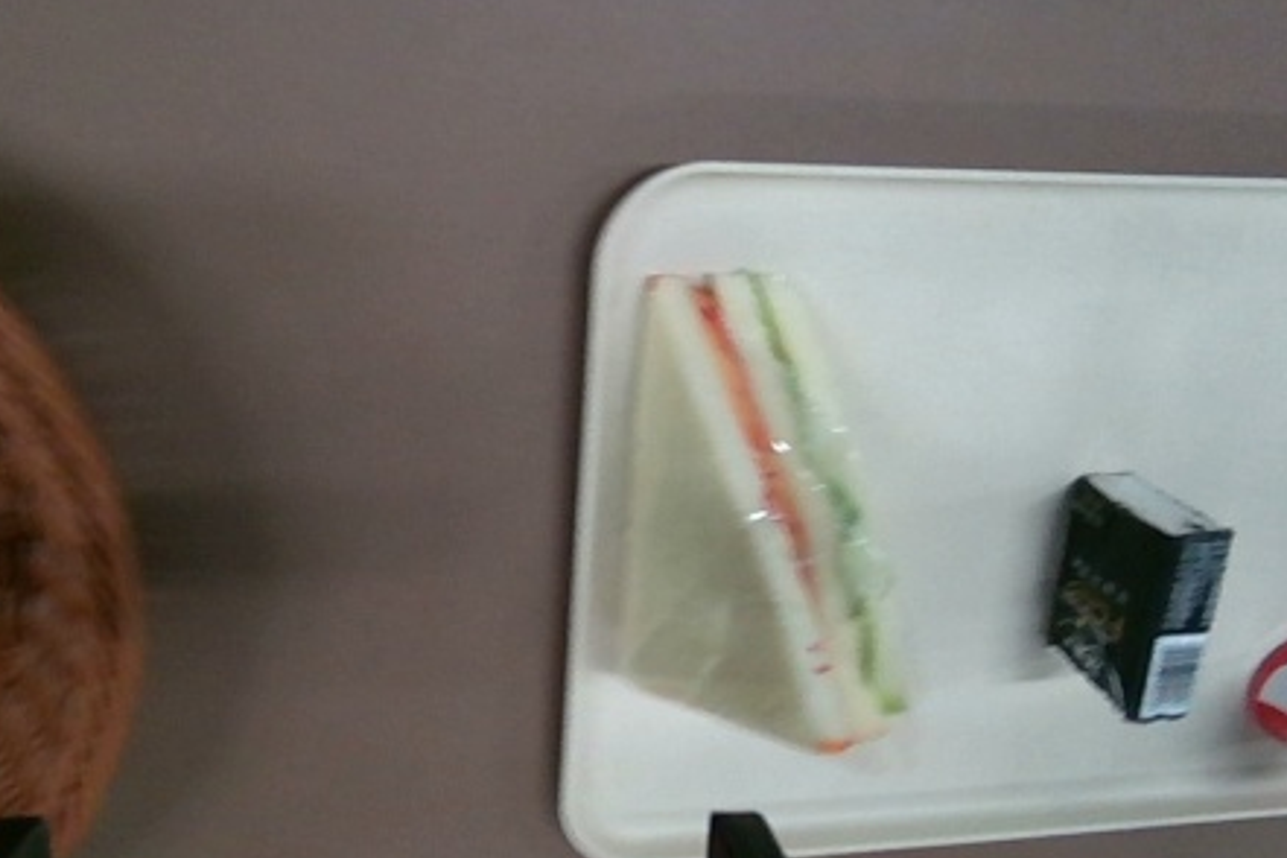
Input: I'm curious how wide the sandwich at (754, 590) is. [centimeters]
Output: 8.3 centimeters
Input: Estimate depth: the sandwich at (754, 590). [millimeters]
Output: 362 millimeters
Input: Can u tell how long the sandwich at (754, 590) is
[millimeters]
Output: 147 millimeters
